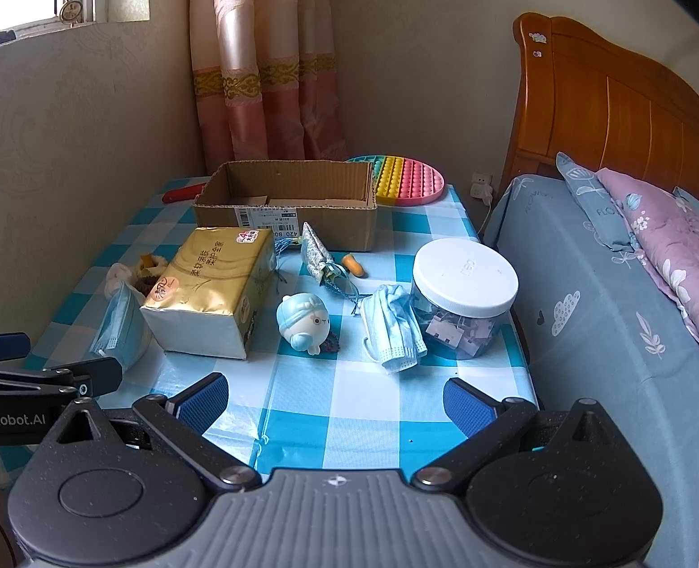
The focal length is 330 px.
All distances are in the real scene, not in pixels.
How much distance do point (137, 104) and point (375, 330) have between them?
562mm

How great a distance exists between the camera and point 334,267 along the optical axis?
0.340m

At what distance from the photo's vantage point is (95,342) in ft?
0.783

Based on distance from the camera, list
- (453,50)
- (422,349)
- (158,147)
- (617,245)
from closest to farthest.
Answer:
(422,349)
(158,147)
(617,245)
(453,50)

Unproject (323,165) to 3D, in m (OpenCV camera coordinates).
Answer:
(-0.037, -0.175, 0.472)

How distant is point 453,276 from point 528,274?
75.1 cm

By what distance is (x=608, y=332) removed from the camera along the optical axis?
0.516 m

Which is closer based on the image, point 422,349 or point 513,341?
point 422,349

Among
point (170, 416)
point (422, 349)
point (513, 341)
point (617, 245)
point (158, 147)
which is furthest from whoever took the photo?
point (617, 245)

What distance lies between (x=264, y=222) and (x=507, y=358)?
0.312 metres

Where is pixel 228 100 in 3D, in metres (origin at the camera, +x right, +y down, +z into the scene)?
(-0.238, -0.371, 0.565)

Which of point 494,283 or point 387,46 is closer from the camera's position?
point 494,283

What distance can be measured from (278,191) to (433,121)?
87.9 cm

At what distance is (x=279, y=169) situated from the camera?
1.568 ft

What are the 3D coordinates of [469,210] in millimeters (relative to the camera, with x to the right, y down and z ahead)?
(510, -313, 1334)

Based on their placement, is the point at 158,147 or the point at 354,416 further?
the point at 158,147

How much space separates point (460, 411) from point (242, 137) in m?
0.665

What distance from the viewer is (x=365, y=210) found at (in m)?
0.378

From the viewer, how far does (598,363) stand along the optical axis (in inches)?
20.86

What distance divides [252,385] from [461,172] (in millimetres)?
1232

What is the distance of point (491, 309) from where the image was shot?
255 millimetres

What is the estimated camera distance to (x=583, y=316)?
60.3 cm

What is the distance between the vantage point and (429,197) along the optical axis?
532 millimetres
